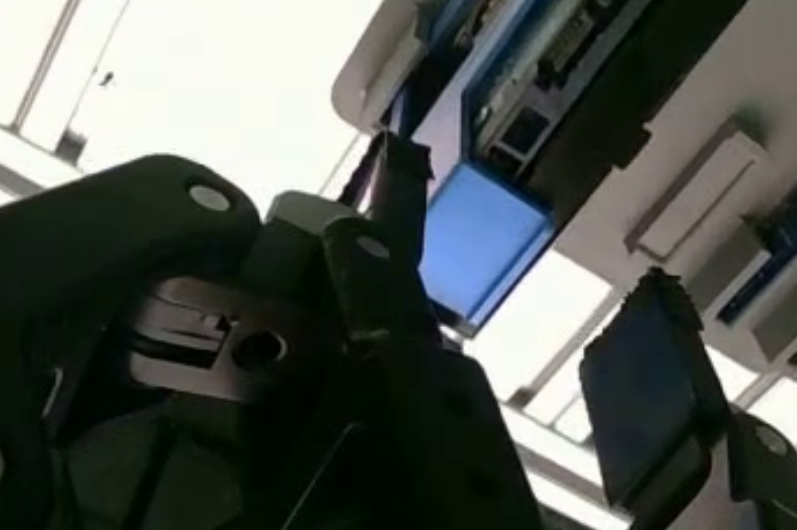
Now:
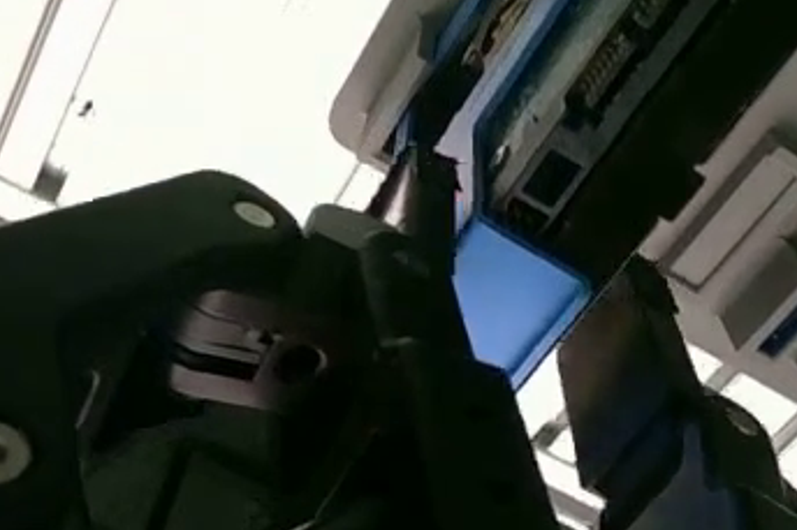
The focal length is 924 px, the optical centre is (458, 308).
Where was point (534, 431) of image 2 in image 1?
[505, 396]
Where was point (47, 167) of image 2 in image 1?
[68, 133]
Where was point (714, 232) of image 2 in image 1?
[678, 209]
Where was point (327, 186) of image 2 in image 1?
[328, 156]
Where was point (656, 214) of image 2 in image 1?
[611, 162]
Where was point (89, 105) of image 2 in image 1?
[109, 76]
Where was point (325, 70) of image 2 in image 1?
[328, 50]
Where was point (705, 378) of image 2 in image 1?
hidden
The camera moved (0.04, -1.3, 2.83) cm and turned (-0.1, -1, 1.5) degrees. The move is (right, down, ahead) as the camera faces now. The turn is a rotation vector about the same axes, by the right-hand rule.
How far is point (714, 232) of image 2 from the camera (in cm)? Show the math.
Same point in image 1: (678, 209)
Lens distortion: small
With the camera's turn undone = (678, 209) rotated by (0.1, 1, -1.5) degrees = (692, 201)
Shift in y = 201 - 232 = -31 px
Pixels from centre = 201 - 308 = -107 px
Depth = (focal length × move down - pixels from centre × move ahead) / shift = (924 × (-1.3) - (-107) × 2.83) / (-31) = (-1201.2 - (-302.81)) / (-31) = -898.39 / (-31) = 29.0 cm
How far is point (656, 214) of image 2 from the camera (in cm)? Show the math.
Same point in image 1: (611, 162)
Lens distortion: small
With the camera's turn undone = (611, 162) rotated by (0.1, 1, -1.5) degrees = (624, 156)
Shift in y = 156 - 214 = -58 px
Pixels from centre = 156 - 308 = -152 px
Depth = (focal length × move down - pixels from centre × move ahead) / shift = (924 × (-1.3) - (-152) × 2.83) / (-58) = (-1201.2 - (-430.16)) / (-58) = -771.04 / (-58) = 13.3 cm
